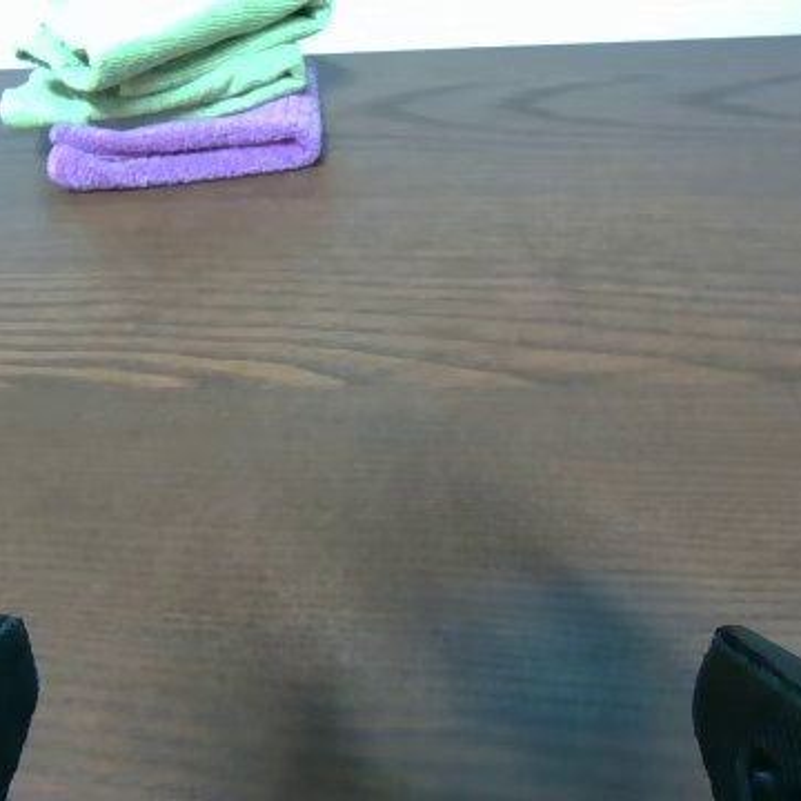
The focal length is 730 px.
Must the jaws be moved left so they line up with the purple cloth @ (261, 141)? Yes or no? yes
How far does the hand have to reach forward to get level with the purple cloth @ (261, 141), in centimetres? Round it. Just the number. 36
